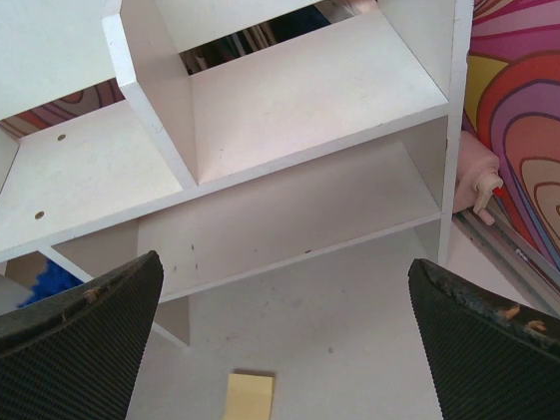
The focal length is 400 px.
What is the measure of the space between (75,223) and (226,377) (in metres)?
0.254

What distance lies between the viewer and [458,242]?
1.529ft

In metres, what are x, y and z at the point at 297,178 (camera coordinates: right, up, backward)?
(0.020, 0.035, -0.432)

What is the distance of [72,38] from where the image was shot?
32.1 cm

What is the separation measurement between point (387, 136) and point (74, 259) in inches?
13.02

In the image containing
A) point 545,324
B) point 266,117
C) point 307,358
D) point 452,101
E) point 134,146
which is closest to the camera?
point 545,324

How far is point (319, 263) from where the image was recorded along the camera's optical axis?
1.650 feet

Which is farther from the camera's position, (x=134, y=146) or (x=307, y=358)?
(x=307, y=358)

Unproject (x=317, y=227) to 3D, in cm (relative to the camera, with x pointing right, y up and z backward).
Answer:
(3.7, -1.8, -38.7)

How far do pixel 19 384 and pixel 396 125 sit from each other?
0.253m

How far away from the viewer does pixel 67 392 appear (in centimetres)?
8.8

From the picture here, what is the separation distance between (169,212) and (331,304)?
0.218 m

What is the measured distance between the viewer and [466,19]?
0.721ft

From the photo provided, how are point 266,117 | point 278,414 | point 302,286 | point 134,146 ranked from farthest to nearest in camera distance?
1. point 302,286
2. point 278,414
3. point 134,146
4. point 266,117

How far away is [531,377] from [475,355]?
2.3cm

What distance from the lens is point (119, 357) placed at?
0.374 feet

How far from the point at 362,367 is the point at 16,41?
43.2 cm

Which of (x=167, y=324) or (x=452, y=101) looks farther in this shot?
(x=167, y=324)

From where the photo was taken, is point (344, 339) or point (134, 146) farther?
point (344, 339)

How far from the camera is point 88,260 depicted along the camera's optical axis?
0.343 meters

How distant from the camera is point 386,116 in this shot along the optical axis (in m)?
0.271

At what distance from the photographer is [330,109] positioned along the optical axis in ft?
0.956

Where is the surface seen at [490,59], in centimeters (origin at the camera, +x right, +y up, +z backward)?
(21.1, 15.1, -39.1)
